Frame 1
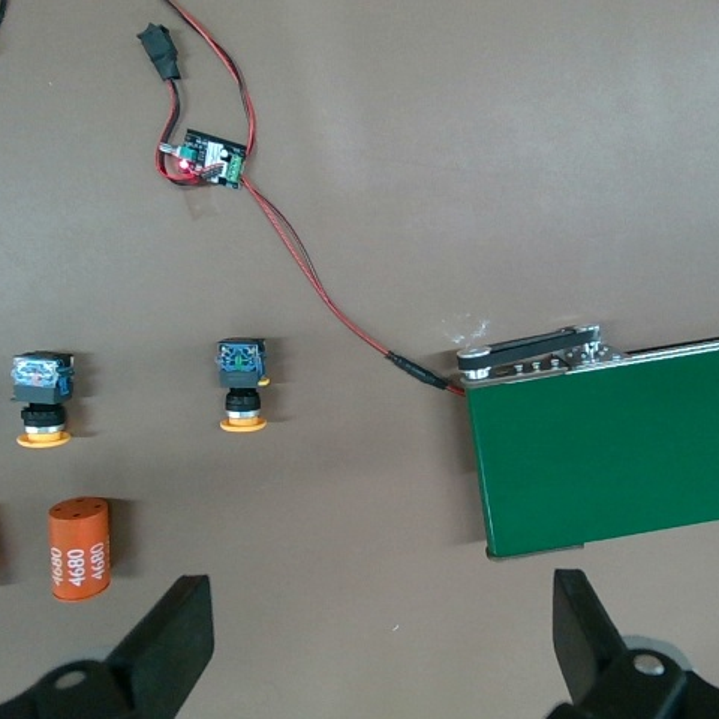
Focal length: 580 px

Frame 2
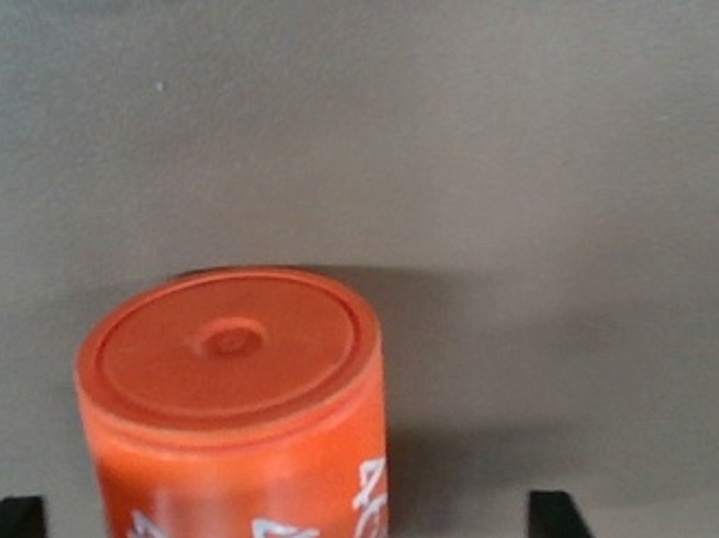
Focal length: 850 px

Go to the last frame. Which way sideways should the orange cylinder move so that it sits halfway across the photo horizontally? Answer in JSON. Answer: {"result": "right"}
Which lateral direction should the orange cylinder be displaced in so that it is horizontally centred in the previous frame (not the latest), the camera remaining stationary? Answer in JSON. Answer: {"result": "right"}
